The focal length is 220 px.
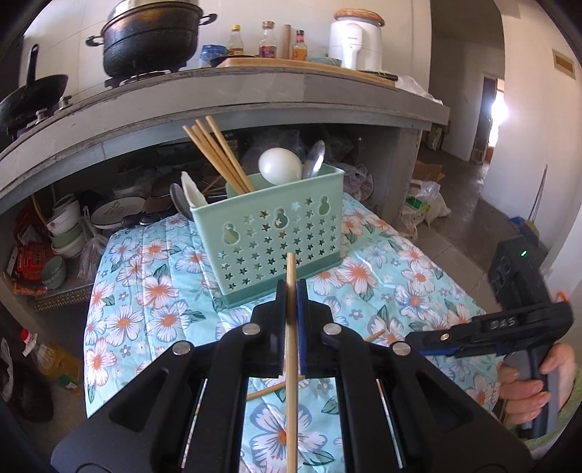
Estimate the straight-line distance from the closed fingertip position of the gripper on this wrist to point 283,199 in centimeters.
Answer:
13.2

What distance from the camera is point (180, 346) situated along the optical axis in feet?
0.218

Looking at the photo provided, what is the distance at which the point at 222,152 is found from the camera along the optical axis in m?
0.256

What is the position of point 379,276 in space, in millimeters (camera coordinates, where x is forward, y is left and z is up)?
(323, -135, -69)

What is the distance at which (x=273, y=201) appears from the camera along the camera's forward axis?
9.39 inches

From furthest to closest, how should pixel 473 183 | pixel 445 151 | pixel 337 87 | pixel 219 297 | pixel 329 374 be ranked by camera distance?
pixel 445 151, pixel 473 183, pixel 337 87, pixel 219 297, pixel 329 374

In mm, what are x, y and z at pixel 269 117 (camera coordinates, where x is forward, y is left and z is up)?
(396, 46, 224)

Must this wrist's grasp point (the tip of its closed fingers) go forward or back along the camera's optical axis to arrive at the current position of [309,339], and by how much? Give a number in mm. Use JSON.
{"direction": "back", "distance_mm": 53}

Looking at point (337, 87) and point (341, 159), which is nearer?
point (337, 87)

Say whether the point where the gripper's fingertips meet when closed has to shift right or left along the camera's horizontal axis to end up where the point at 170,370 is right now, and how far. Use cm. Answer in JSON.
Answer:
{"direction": "left", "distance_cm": 4.0}

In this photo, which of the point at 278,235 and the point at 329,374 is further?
the point at 278,235

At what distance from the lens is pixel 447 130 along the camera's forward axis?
11.545 ft

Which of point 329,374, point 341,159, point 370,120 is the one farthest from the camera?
point 341,159

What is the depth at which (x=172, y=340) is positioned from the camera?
21.8 centimetres

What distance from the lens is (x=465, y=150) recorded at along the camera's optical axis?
11.266 feet

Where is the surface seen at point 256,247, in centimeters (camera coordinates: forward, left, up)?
(25.5, 4.1, -1.8)

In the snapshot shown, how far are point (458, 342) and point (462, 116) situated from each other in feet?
16.857

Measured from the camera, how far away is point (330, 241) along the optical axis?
1.021ft

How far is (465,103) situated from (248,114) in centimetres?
502.6

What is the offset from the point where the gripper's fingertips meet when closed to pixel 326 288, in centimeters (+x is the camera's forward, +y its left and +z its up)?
(15.7, -4.5, -4.0)

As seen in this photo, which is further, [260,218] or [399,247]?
[399,247]

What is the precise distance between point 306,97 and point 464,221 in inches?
73.02

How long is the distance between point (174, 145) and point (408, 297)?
0.764m

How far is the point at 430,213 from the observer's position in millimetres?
1383

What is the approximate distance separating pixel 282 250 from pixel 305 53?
0.890 metres

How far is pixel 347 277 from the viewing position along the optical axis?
31.0 centimetres

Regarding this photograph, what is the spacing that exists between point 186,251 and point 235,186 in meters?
0.166
